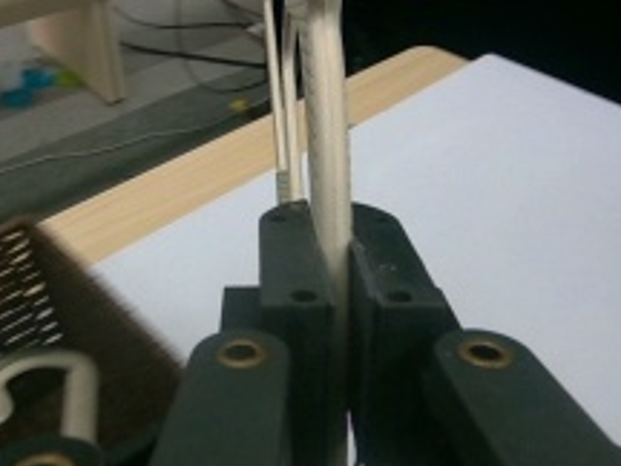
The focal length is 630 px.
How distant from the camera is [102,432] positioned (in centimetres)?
37.0

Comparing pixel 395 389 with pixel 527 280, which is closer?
pixel 395 389

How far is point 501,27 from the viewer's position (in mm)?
1288

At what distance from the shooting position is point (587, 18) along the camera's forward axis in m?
1.139

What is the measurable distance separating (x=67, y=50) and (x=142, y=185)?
1.559m

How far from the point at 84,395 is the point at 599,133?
0.554 metres

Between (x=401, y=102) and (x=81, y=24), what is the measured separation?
1411 mm

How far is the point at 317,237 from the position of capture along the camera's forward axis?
0.102 metres

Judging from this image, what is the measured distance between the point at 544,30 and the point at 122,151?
110.9cm

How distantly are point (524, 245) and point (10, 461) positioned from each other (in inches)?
19.89

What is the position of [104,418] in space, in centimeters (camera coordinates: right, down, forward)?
(-12.5, 11.3, 37.6)

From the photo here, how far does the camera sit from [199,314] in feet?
1.472

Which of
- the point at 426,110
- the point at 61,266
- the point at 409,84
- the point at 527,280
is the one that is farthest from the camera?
the point at 409,84

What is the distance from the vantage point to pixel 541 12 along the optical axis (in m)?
1.205

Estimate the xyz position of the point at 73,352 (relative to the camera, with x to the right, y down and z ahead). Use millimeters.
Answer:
(-152, 76, 393)

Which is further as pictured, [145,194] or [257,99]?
[257,99]

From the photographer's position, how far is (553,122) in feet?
2.186

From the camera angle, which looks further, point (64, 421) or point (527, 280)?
point (527, 280)

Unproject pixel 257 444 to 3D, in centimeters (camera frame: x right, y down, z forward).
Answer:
(-0.5, 2.0, 5.9)

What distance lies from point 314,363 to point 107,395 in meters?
0.340

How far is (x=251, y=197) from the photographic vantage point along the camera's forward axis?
55.1 cm

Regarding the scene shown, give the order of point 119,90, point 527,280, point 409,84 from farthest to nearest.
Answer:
point 119,90, point 409,84, point 527,280

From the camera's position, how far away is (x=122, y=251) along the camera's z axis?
1.619 ft
